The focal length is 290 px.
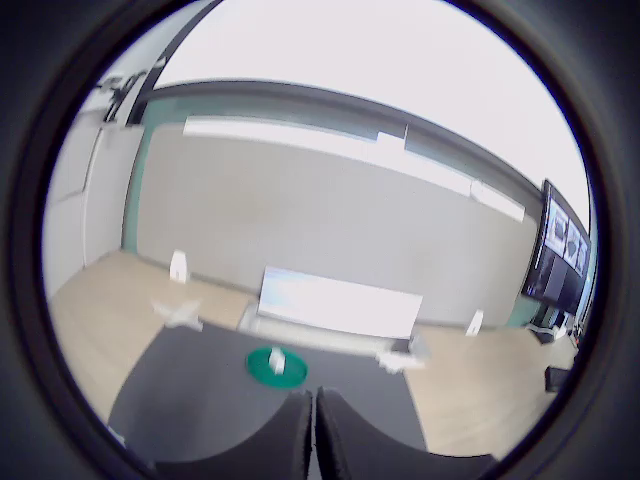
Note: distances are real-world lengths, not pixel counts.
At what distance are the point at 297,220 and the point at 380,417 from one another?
36.7 centimetres

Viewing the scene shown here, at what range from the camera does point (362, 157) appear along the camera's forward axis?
0.476m

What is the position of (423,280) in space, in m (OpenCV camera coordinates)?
(0.206, 0.067, 0.549)

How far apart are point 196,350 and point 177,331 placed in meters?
0.054

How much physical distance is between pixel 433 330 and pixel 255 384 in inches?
16.93

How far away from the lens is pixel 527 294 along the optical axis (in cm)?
55.7

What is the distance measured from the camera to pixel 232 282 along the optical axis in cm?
54.5

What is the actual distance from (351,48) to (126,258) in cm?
70.0

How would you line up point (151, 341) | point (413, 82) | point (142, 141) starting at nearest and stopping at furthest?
1. point (151, 341)
2. point (413, 82)
3. point (142, 141)

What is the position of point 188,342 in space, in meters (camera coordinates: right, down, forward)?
(-0.200, 0.141, 0.351)

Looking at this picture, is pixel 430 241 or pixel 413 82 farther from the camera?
pixel 430 241

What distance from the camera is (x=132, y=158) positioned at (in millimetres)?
478

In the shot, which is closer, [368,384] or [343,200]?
[368,384]

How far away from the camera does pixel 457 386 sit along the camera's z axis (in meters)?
0.369

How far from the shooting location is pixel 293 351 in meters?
0.412

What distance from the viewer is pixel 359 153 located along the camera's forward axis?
47.4cm

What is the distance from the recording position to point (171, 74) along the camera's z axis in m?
0.391

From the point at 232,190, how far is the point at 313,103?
226 millimetres

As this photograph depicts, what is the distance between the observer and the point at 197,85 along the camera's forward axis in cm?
40.7

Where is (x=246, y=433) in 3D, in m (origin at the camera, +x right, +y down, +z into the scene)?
(-0.084, 0.204, 0.223)

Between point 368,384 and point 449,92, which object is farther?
point 449,92

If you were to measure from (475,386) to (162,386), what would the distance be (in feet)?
1.649

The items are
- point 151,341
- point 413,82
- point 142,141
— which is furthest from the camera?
point 142,141
